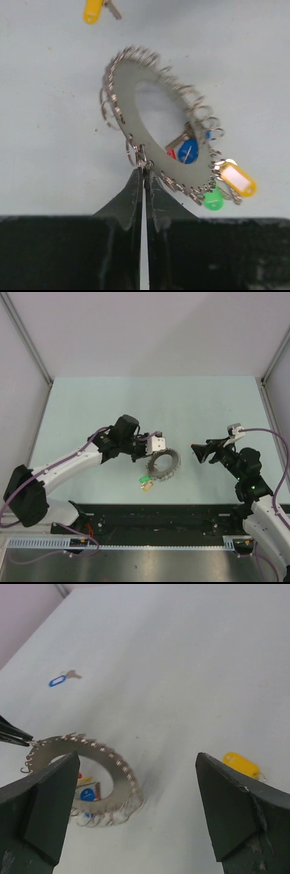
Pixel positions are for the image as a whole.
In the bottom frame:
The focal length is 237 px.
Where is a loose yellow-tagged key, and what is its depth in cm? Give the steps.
Position in the image: (240, 764)
Endpoints: (224, 755), (264, 778)
Size in pixels = √((264 - 224)² + (778 - 755)²) = 46 px
Real size ≈ 5.5 cm
Distance = focal length · real size / size in pixels = 237 · 5.5 / 46 = 28.3 cm
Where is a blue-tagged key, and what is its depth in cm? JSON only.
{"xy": [58, 681], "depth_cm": 56.3}
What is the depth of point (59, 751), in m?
0.274
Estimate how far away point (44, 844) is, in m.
0.095
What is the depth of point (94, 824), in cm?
33.9
